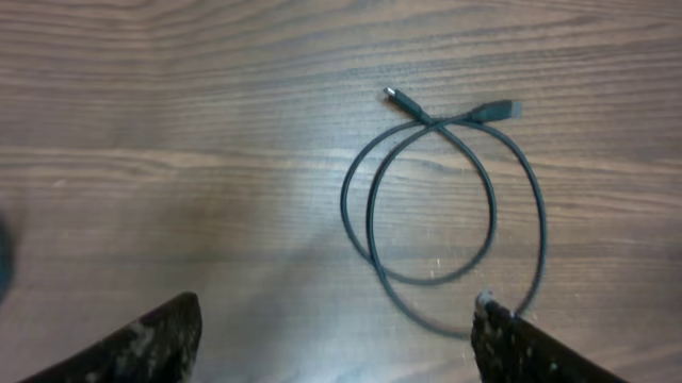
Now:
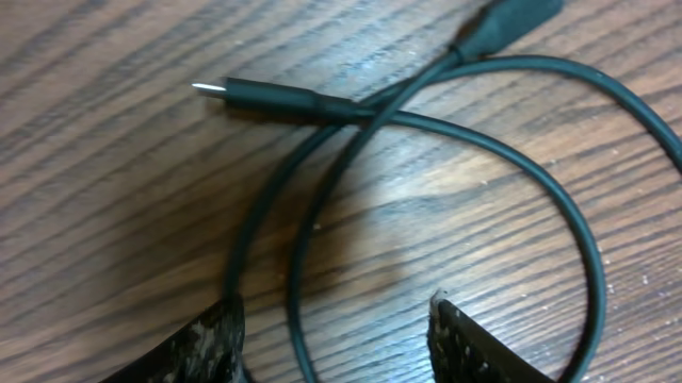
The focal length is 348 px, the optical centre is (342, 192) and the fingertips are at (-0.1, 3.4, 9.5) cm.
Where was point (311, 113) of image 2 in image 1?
[414, 114]
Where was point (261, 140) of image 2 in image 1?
[390, 117]
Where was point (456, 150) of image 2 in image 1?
[456, 152]
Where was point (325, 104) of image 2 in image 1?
[422, 114]
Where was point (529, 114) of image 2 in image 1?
[486, 150]
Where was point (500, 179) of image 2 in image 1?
[468, 170]
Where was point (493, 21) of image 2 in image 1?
[485, 111]
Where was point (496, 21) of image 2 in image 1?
[486, 111]
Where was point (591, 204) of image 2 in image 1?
[500, 196]
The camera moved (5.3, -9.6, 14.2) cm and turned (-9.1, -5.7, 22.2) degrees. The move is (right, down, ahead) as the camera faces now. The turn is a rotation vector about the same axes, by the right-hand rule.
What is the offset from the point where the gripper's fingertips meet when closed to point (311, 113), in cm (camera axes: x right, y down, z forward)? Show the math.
Match in image 1: (414, 114)
Lens distortion: small
Without the rotation = (414, 114) rotated by (9.1, 5.7, -22.2) degrees = (406, 21)
Shift in x = 406 - 311 = 95 px
Pixels from centre = 406 - 342 = 64 px
Depth = (focal length * move right - pixels from centre * move ahead) / shift = (348 * 5.3 - 64 * 14.2) / 95 = (1844.4 - 908.8) / 95 = 935.6 / 95 = 9.8 cm
Right of the camera = (x - centre x) * depth / focal length = (311 - 342) * 9.8 / 348 = -0.9 cm
Down from the camera = (y - centre y) * depth / focal length = (113 - 192) * 9.8 / 348 = -2.2 cm
From the fingertips = (right, down, depth) - fingertips = (-0.9, -2.2, 9.8) - (-0.1, 3.4, 9.5) = (-0.8, -5.6, 0.3) cm
Between the fingers? no
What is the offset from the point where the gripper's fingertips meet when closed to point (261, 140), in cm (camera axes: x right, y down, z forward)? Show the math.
Match in image 1: (390, 117)
Lens distortion: small
Without the rotation = (390, 117) rotated by (9.1, 5.7, -22.2) degrees = (383, 36)
Shift in x = 383 - 261 = 122 px
Pixels from centre = 383 - 342 = 41 px
Depth = (focal length * move right - pixels from centre * move ahead) / shift = (348 * 5.3 - 41 * 14.2) / 122 = (1844.4 - 582.2) / 122 = 1262.2 / 122 = 10.3 cm
Right of the camera = (x - centre x) * depth / focal length = (261 - 342) * 10.3 / 348 = -2.4 cm
Down from the camera = (y - centre y) * depth / focal length = (140 - 192) * 10.3 / 348 = -1.5 cm
From the fingertips = (right, down, depth) - fingertips = (-2.4, -1.5, 10.3) - (-0.1, 3.4, 9.5) = (-2.3, -4.9, 0.8) cm
Between the fingers? no
